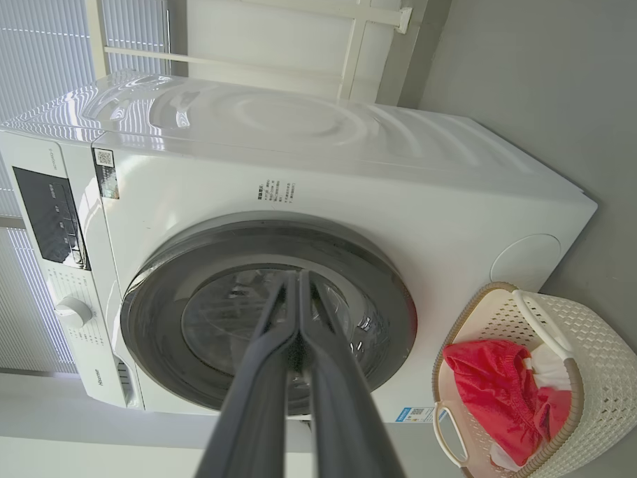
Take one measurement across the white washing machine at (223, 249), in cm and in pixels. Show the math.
Real size ≈ 76.1 cm
Opposite edges: (29, 230), (543, 282)
Size in pixels = sqrt((543 - 29)^2 + (282 - 230)^2) = 517 px
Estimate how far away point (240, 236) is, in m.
0.42
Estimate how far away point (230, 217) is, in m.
0.45
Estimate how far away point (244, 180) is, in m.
0.43
